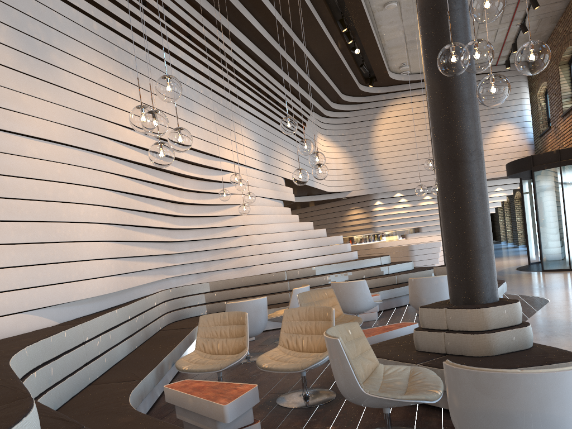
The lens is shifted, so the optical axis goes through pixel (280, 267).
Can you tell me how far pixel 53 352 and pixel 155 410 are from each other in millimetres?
1279

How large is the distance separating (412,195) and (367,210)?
61.0 inches

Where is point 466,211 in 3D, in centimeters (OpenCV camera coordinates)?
(145, -43, 382)

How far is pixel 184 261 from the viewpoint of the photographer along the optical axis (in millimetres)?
7868

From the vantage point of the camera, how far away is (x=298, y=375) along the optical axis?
5.14 metres

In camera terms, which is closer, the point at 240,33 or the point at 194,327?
the point at 194,327

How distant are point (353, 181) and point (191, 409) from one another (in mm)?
13314

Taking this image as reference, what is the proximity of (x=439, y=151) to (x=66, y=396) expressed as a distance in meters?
3.43

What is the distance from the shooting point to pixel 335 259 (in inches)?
383

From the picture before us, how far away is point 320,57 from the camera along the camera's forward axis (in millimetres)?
11863

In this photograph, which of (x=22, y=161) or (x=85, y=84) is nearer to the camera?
(x=22, y=161)

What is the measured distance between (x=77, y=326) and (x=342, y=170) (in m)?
12.9

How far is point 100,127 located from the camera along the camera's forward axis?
5.06 m

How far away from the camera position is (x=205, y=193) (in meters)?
7.79

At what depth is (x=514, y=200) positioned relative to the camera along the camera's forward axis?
22580mm

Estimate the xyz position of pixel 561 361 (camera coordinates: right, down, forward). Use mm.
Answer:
(1886, 629, 3301)

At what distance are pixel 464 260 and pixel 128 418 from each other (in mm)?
2716

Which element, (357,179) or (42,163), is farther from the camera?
(357,179)

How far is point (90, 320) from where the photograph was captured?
438cm

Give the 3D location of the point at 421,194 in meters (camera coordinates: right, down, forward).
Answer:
(1.92, -1.00, 6.71)

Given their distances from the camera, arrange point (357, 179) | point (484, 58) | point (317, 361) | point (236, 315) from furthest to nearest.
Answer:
point (357, 179) → point (236, 315) → point (317, 361) → point (484, 58)

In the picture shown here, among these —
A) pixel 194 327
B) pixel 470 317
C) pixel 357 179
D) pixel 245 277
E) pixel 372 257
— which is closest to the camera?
pixel 470 317

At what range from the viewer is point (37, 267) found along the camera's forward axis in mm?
4068
